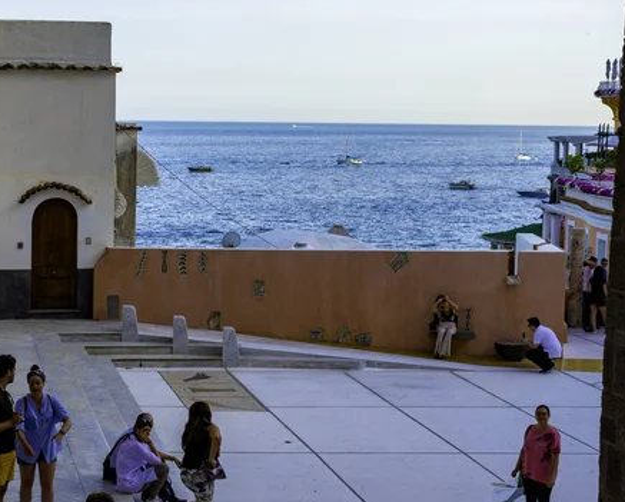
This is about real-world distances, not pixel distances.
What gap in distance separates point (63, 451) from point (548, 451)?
5.20m

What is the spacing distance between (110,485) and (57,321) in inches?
427

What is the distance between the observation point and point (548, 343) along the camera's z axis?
2321 cm

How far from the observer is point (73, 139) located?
24.4 metres

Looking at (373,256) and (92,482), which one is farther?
(373,256)

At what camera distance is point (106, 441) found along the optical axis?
15.7m

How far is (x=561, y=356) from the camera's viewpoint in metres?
24.7

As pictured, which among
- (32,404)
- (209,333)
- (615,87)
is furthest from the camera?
(615,87)

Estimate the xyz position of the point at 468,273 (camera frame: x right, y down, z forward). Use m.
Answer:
(2.85, 0.42, 25.70)

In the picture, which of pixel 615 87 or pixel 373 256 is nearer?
pixel 373 256

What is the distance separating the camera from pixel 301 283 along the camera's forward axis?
1003 inches

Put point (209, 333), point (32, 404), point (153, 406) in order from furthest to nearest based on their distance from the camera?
point (209, 333) > point (153, 406) > point (32, 404)

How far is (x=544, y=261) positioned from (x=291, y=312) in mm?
4787

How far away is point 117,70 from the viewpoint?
24.6 m

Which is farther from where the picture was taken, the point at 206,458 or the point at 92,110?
the point at 92,110

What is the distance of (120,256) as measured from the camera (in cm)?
2469

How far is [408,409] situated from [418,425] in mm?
1066

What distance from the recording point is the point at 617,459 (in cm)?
847

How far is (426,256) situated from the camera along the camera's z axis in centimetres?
2554

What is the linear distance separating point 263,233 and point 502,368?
30.7 feet

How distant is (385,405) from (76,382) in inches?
174

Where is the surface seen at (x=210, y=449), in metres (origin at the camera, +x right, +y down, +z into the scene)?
(-0.87, 1.71, 12.04)

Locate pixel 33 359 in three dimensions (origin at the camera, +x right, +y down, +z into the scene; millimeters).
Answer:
(-4091, 1595, 20505)
